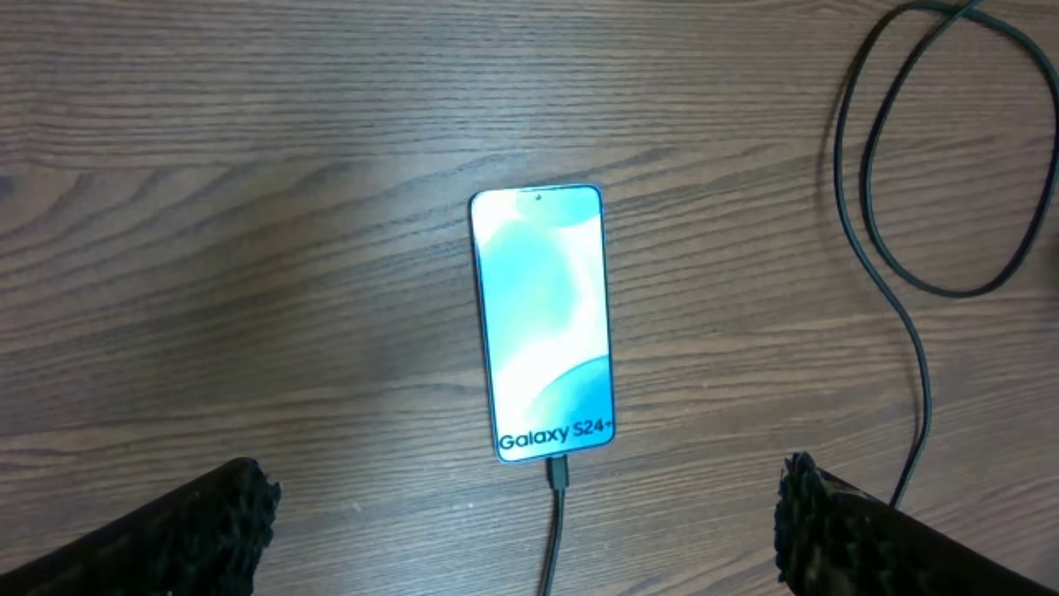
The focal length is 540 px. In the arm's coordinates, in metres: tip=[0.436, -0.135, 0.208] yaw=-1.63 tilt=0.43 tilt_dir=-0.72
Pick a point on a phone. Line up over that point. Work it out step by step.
Phone: pixel (535, 224)
Spot straight below the gripper: (425, 312)
Gap right in the picture ≈ 0.060 m
Gap up in the picture ≈ 0.050 m
Picture right, in the arm's axes = (cos(yaw), sin(yaw)) = (cos(-1.63), sin(-1.63)) = (-0.059, -0.998)
Picture up, in the arm's axes = (-sin(yaw), cos(yaw)) = (0.998, -0.059)
Move = gap right · picture right + gap up · picture up = 0.060 · (-0.059, -0.998) + 0.050 · (0.998, -0.059) = (0.046, -0.063) m
New position = tip + move = (0.436, -0.135) + (0.046, -0.063) = (0.482, -0.198) m
Distance to move = √(0.046² + (-0.063)²) = 0.078 m
Lined up before the move (within 0.02 m)? 0.078 ≥ 0.02, so no
